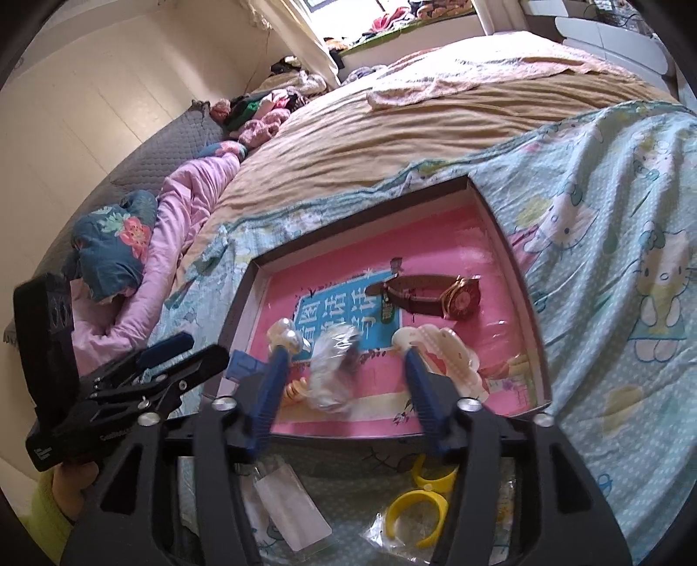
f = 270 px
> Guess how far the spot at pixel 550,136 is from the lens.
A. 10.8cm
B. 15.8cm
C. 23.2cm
C.
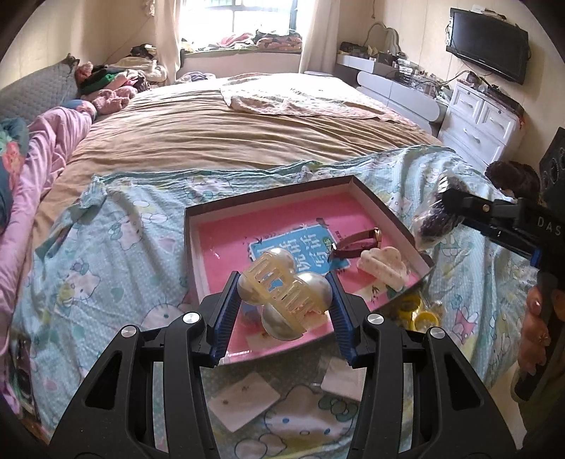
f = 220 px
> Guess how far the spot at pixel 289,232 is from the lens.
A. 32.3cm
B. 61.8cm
A.
